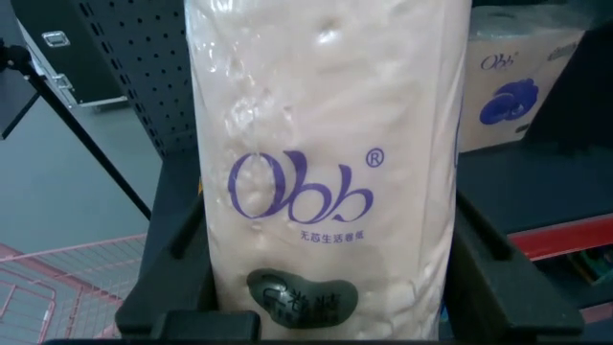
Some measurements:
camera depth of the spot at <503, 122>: 47.5 cm
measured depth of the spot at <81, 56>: 187.0 cm
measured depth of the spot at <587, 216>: 40.4 cm
